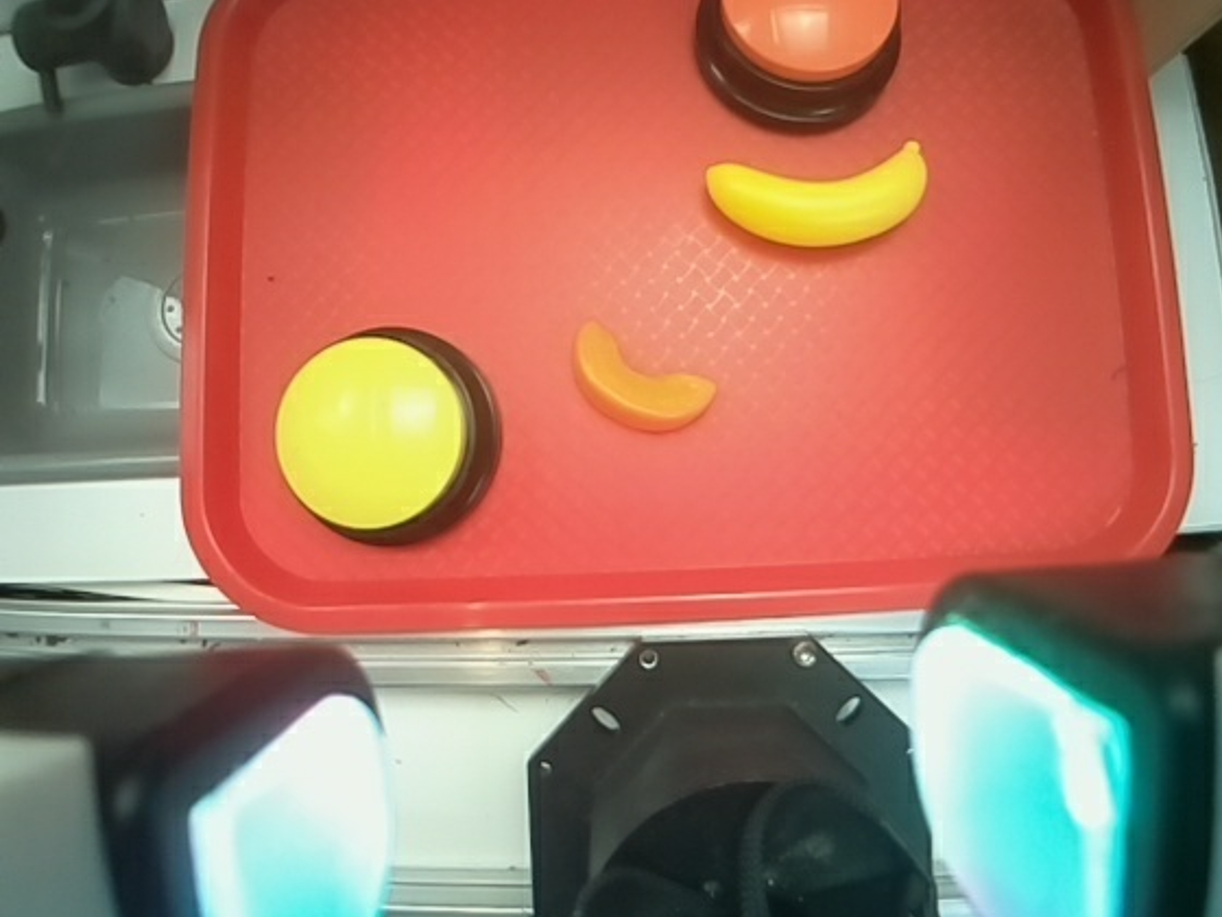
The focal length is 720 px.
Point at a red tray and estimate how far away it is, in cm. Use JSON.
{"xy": [439, 136], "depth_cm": 30.0}
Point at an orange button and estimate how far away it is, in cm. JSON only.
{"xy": [801, 16], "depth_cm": 27.2}
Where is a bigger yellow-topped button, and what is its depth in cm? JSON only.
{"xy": [378, 435], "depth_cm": 25.5}
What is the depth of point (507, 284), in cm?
29.5
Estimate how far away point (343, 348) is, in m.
0.26
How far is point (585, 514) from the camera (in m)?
0.29
